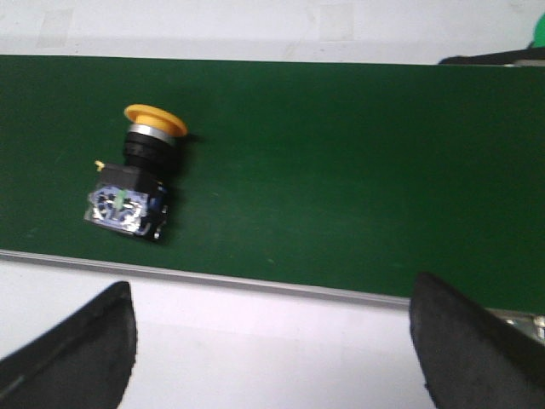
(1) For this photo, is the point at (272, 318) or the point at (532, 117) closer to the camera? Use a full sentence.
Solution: Of the point at (272, 318) and the point at (532, 117), the one in front from the camera's view is the point at (532, 117).
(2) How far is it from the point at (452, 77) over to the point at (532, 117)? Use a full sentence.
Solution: The distance from the point at (452, 77) to the point at (532, 117) is 53 mm.
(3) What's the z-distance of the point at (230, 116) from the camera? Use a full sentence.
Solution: Measured from the camera, the point at (230, 116) is 285 mm away.
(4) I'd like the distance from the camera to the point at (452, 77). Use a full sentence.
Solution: The distance between the lens and the point at (452, 77) is 272 mm.
